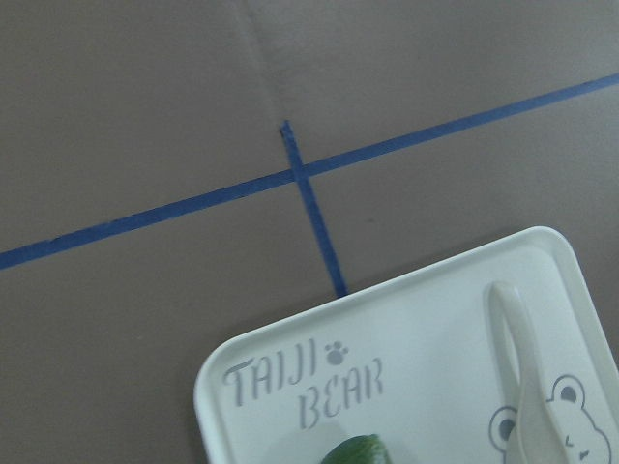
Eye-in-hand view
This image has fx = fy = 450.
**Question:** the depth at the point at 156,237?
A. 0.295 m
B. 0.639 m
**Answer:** A. 0.295 m

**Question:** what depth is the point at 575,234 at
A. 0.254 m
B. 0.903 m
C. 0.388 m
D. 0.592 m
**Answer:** C. 0.388 m

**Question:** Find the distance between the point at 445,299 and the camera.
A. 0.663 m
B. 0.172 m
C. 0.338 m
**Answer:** C. 0.338 m

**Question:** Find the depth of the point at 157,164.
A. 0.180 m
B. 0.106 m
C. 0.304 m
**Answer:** C. 0.304 m

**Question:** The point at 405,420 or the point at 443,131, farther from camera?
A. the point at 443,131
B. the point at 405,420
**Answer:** A. the point at 443,131

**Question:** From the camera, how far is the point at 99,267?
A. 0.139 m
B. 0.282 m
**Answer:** B. 0.282 m

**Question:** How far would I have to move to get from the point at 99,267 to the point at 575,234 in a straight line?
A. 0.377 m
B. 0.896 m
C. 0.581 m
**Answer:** A. 0.377 m

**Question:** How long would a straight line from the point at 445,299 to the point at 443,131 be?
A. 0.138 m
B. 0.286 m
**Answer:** A. 0.138 m

